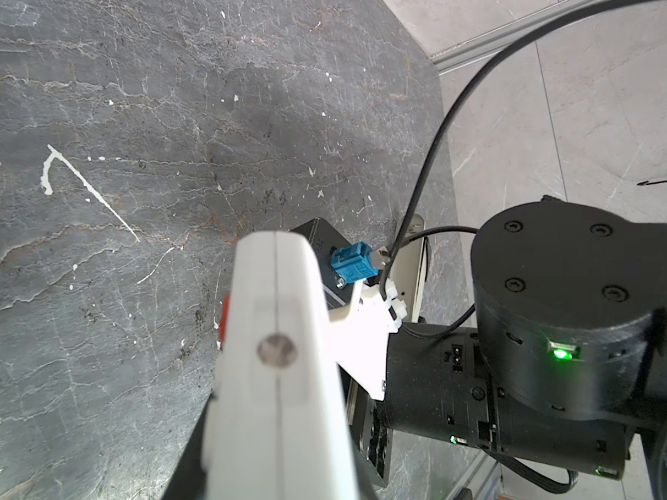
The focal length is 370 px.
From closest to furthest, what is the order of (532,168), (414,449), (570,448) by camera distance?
(570,448), (414,449), (532,168)

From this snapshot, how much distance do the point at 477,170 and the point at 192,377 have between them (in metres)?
0.77

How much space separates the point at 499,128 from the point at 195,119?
0.75 metres

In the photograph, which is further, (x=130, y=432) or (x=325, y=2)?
(x=325, y=2)

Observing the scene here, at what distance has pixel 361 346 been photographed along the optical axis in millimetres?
208

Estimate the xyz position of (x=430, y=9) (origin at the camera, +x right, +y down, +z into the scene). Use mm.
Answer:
(183, -431, 702)

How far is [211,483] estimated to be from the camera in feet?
0.18

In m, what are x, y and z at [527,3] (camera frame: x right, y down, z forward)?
(0.369, -0.447, 0.738)

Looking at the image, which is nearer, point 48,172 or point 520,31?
point 48,172

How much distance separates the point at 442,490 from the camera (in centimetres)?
57.2

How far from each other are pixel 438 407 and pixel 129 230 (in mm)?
195

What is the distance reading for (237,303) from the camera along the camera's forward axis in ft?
0.25

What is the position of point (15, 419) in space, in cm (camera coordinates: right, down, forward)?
(-14.5, 7.3, 15.6)

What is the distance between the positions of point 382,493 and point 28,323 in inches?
15.28

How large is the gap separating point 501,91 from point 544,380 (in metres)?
0.81

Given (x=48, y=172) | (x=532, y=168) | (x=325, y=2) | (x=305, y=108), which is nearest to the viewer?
(x=48, y=172)

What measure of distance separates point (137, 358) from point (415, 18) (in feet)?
2.50

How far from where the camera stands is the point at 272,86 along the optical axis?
1.094ft

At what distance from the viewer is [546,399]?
176mm

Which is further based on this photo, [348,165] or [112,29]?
[348,165]

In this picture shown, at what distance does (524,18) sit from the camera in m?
0.77

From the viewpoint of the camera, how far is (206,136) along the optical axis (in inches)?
10.27

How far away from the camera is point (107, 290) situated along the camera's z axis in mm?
194
